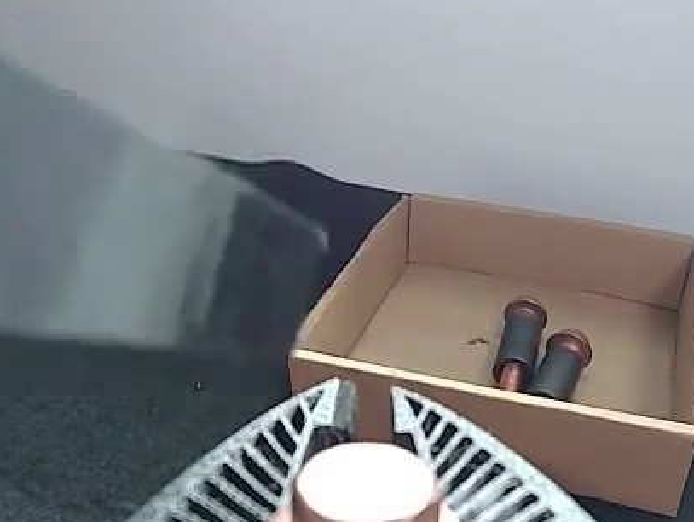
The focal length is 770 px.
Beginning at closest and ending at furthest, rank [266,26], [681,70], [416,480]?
[416,480]
[681,70]
[266,26]

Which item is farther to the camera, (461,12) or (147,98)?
(147,98)

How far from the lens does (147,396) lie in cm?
34.8

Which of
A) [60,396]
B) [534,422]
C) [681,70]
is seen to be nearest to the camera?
[534,422]

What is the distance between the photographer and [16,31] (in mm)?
611

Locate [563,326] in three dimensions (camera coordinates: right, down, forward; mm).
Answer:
(108, 33, 380)

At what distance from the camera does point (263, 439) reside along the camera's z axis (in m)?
0.114

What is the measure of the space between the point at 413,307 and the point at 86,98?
34.9cm

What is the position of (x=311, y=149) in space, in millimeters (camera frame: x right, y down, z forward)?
(-25, -77, 541)

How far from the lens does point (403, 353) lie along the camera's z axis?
36.2 centimetres

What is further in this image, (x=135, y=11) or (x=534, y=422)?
(x=135, y=11)

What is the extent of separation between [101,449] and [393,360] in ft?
0.425

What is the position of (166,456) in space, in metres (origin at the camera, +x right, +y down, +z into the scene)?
(-0.072, 0.078, 0.315)

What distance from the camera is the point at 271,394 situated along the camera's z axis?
0.344 m

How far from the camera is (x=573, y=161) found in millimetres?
460

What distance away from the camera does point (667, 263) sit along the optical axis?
0.383 metres

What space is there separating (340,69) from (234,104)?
9.0 cm

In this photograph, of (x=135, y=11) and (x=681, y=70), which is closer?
(x=681, y=70)

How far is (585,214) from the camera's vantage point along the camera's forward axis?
0.471 metres

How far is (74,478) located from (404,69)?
304 mm

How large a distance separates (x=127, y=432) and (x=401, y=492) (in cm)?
26.4

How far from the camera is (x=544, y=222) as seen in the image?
1.309ft

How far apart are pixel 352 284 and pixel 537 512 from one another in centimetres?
26.4
